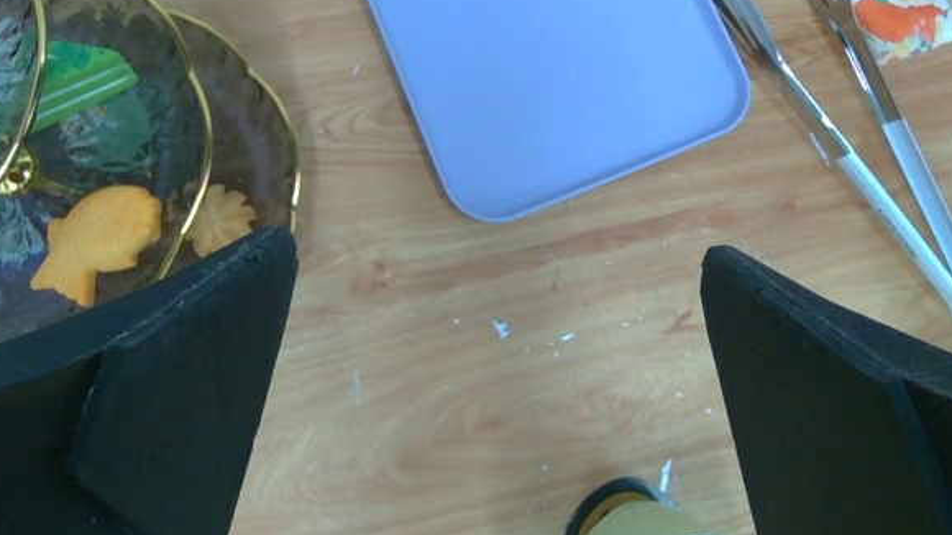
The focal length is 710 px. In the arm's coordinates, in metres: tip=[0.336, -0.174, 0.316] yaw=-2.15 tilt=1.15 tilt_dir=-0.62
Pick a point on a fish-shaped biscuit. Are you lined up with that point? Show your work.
Fish-shaped biscuit: at (107, 228)
Where the gripper would land if lowered straight down: (448, 325)
Offset right in the image ≈ -0.152 m
Offset up in the image ≈ 0.030 m
Image right, in the arm's axes = (cos(yaw), sin(yaw)) = (cos(-2.15), sin(-2.15)) = (-0.547, -0.837)
Image up, in the arm's axes = (-sin(yaw), cos(yaw)) = (0.837, -0.547)
Move = offset right * image right + offset up * image up = -0.152 * (-0.547, -0.837) + 0.030 * (0.837, -0.547) = (0.108, 0.111) m
New position = tip + move = (0.336, -0.174) + (0.108, 0.111) = (0.444, -0.063) m
Length of the move = sqrt(0.108^2 + 0.111^2) = 0.155 m
Lined up (within 0.02 m)? 0.155 >= 0.02, so no
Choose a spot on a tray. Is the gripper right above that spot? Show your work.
Tray: at (562, 51)
Where the gripper would land if lowered straight down: (448, 325)
Offset right in the image ≈ 0.069 m
Offset up in the image ≈ 0.183 m
Image right, in the arm's axes = (cos(yaw), sin(yaw)) = (cos(-2.15), sin(-2.15)) = (-0.547, -0.837)
Image up, in the arm's axes = (-sin(yaw), cos(yaw)) = (0.837, -0.547)
Move = offset right * image right + offset up * image up = 0.069 * (-0.547, -0.837) + 0.183 * (0.837, -0.547) = (0.115, -0.158) m
New position = tip + move = (0.336, -0.174) + (0.115, -0.158) = (0.451, -0.332) m
Length of the move = sqrt(0.115^2 + (-0.158)^2) = 0.195 m
Lined up (within 0.02 m)? 0.195 >= 0.02, so no
